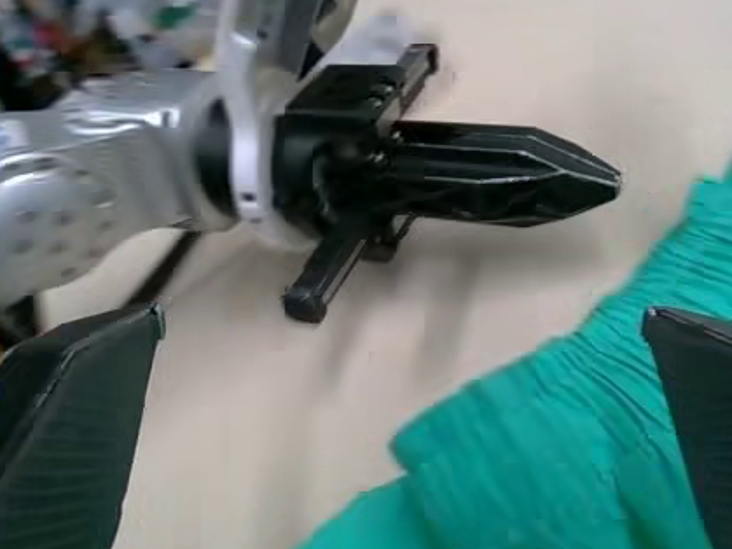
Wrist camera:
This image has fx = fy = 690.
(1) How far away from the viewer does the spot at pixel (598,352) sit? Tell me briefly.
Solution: Approximately 17.4 cm.
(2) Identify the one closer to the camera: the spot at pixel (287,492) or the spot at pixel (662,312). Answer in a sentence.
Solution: The spot at pixel (662,312) is closest.
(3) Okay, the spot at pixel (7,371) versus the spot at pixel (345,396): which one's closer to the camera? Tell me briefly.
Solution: The spot at pixel (7,371).
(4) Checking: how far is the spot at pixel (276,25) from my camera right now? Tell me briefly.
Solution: 18.7 cm.
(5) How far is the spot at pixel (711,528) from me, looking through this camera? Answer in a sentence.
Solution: Its depth is about 8.5 cm.
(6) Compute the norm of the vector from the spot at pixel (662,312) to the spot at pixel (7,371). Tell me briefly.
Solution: Looks like 8.6 cm.
